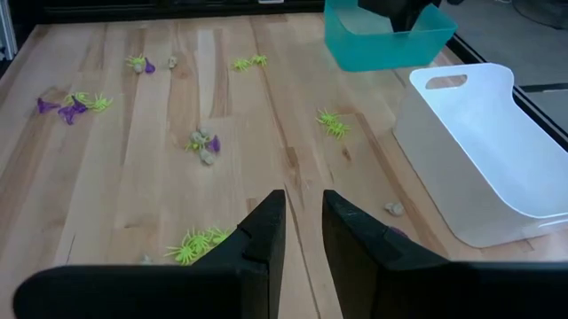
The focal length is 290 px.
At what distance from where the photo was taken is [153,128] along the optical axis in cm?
36.2

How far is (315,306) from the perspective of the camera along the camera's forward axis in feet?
0.799

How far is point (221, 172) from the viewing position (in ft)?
1.065

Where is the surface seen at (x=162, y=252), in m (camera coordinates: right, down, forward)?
(-0.110, 0.088, 0.264)

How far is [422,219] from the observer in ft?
0.988

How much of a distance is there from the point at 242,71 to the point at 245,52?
0.052 metres

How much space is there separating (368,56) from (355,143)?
164 mm

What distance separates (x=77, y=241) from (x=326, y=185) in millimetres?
250

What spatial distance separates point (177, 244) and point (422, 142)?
0.275 m

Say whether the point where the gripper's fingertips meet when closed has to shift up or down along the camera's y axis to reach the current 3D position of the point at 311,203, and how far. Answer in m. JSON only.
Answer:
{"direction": "down", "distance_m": 0.030}

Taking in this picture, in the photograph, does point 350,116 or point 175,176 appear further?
point 350,116

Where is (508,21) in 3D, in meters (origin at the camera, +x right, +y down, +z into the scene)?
(1.969, -1.184, 2.479)

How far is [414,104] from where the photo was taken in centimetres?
31.7

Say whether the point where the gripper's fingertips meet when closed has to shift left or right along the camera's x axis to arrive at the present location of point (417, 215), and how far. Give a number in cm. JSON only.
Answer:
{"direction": "right", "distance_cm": 13.3}

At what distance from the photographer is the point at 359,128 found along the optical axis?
0.381 m

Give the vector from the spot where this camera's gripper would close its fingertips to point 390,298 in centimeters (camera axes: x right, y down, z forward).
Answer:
(1.1, 1.0, -5.2)

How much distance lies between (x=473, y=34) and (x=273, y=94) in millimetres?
2619

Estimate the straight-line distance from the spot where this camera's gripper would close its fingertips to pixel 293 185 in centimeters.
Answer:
21.1

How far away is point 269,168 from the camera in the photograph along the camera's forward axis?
33.2 centimetres

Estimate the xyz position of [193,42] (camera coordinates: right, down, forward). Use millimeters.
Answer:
(-151, -198, 492)

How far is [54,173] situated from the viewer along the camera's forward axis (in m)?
0.311

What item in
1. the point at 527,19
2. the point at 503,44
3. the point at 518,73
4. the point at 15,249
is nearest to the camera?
the point at 15,249

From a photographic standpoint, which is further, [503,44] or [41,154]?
[503,44]

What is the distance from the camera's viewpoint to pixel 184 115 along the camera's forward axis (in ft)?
1.242

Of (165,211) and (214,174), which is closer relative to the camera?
(165,211)

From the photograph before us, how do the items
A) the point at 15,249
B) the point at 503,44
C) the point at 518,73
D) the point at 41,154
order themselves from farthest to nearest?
1. the point at 503,44
2. the point at 518,73
3. the point at 41,154
4. the point at 15,249

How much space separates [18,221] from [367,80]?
462mm
